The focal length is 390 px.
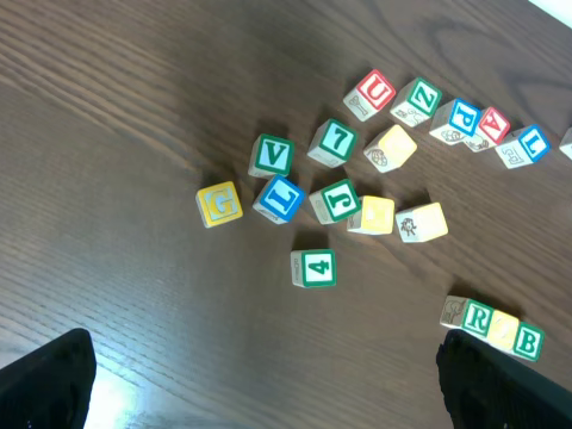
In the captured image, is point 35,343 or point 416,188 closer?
point 35,343

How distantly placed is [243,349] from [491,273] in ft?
0.874

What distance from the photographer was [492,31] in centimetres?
44.2

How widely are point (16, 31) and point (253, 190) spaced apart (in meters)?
0.237

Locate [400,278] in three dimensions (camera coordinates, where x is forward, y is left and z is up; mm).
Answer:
(382, -111, -62)

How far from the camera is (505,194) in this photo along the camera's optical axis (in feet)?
1.393

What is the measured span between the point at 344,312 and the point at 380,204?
105 millimetres

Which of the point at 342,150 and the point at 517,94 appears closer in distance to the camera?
the point at 342,150

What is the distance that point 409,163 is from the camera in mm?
396

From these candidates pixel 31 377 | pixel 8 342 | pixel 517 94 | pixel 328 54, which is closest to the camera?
pixel 31 377

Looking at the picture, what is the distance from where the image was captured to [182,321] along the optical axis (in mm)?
321

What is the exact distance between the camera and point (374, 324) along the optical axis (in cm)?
37.0

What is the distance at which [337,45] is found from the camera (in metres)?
0.386

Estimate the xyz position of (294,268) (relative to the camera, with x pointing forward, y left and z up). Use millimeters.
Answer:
(339, -7, -47)

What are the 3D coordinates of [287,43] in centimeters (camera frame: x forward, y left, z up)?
(37.2, -0.1, 16.4)

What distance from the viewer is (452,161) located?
1.344ft

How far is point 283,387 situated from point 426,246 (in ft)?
0.634

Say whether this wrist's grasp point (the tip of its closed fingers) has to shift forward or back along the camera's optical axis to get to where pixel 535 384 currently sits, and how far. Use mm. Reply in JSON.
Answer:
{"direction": "back", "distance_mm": 23}

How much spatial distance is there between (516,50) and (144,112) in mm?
411

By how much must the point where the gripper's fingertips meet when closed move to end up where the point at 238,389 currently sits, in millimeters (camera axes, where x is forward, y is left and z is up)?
(234, 34, -116)

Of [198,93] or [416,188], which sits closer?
[198,93]

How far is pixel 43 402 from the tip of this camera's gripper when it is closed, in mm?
47

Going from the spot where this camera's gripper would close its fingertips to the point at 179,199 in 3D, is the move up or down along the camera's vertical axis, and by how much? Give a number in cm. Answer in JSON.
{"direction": "up", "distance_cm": 4.7}

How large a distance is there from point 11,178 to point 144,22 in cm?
17.5

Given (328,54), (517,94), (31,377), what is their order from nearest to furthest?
(31,377)
(328,54)
(517,94)

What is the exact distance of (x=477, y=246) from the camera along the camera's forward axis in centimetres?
40.9

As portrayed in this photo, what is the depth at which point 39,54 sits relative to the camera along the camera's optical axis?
30.9cm
